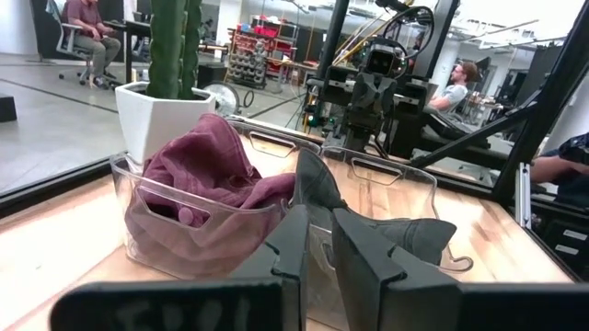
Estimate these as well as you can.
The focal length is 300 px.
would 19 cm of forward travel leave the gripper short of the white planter yes
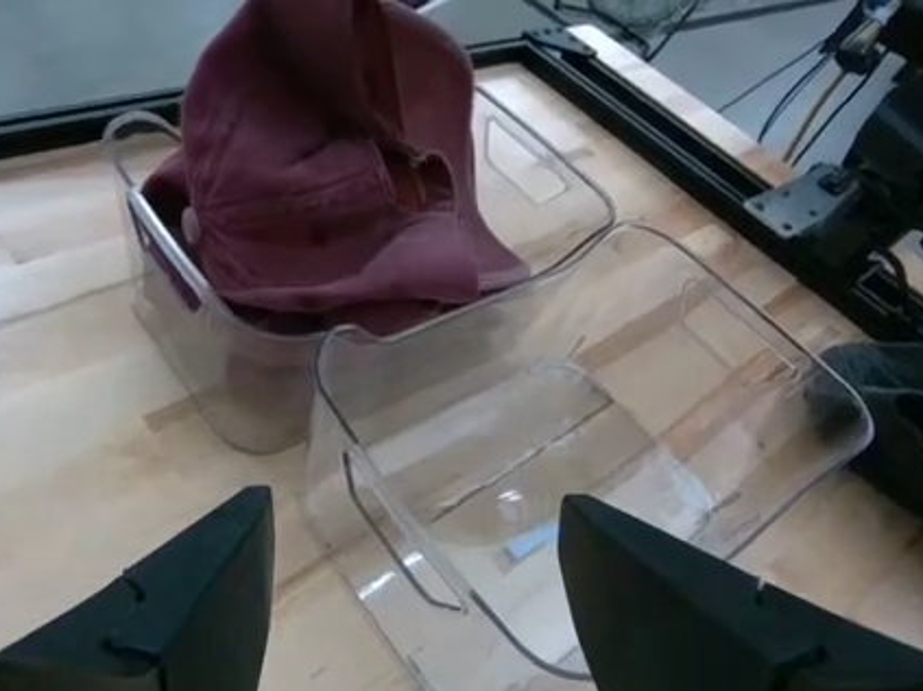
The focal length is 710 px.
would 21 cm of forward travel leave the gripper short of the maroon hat yes
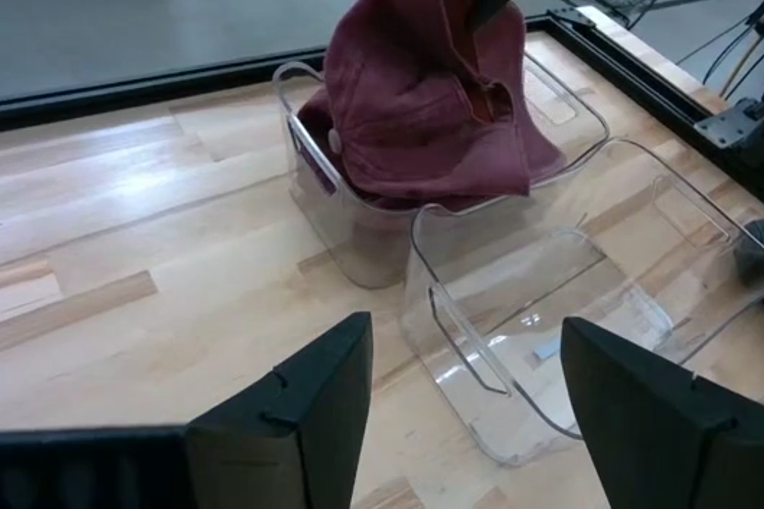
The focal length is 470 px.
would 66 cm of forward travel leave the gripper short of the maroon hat no
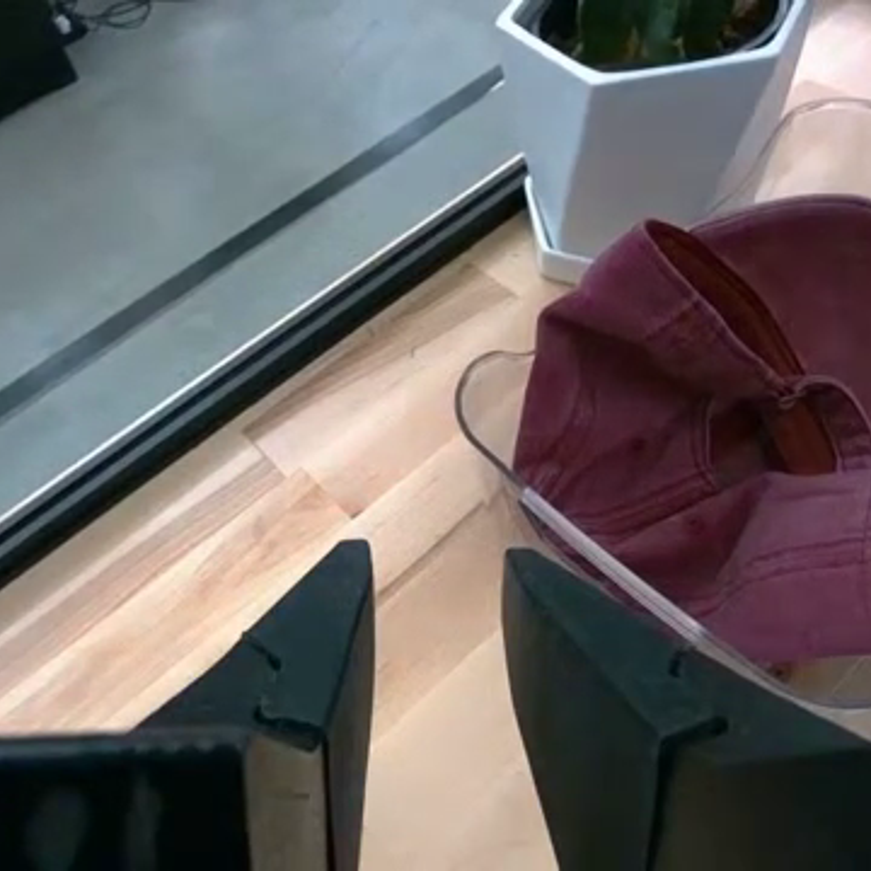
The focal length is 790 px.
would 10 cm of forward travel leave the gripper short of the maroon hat yes
